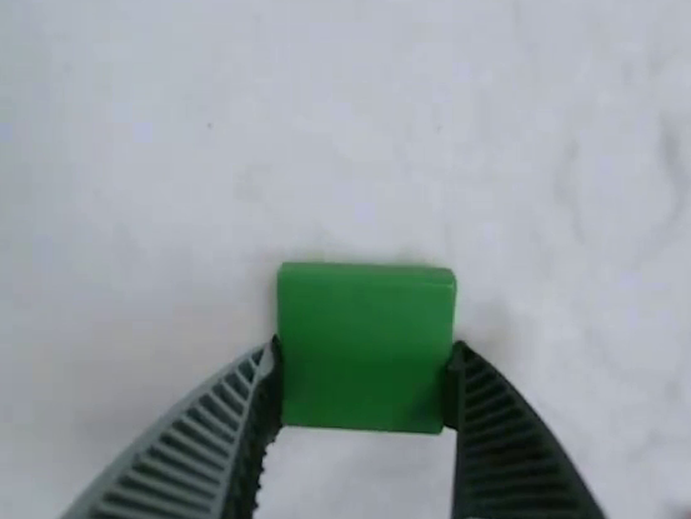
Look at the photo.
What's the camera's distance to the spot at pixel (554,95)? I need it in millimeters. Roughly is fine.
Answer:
109
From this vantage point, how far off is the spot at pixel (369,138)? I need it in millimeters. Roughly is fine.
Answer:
113
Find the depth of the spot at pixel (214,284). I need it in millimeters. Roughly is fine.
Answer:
122
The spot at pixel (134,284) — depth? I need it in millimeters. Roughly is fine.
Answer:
124
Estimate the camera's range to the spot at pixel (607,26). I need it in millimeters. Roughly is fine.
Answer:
106
